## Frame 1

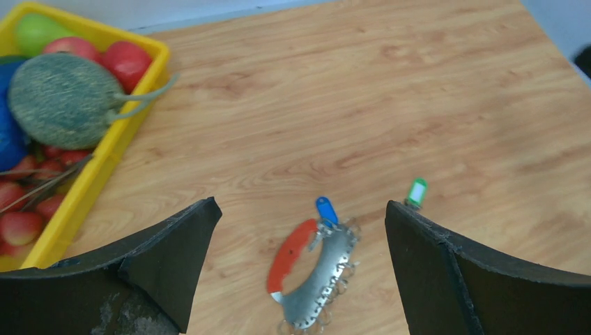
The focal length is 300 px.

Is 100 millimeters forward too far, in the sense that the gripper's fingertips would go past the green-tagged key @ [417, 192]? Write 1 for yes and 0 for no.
0
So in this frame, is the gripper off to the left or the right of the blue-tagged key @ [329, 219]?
left
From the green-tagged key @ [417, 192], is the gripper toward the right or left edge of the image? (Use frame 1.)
left
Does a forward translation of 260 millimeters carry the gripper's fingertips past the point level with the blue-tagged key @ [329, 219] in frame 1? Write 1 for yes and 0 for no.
1
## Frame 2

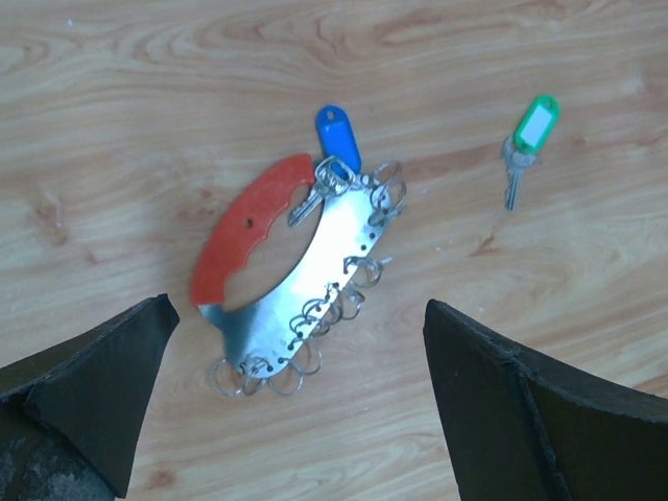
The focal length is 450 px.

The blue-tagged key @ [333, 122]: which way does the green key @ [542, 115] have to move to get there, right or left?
left
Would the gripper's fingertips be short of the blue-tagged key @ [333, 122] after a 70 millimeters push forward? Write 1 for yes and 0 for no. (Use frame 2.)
1
